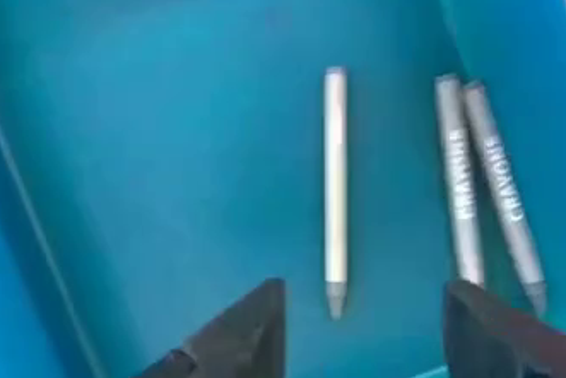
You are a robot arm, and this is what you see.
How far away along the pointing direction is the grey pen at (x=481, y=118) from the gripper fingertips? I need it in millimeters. Roughly 101 mm ahead of the tips.
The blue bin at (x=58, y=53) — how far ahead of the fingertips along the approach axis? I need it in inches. The blue bin at (x=58, y=53): 4.3 in.
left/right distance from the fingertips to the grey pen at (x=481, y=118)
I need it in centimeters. Looks like 4.6 cm to the right.
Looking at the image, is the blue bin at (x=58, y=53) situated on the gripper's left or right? I'm going with left.
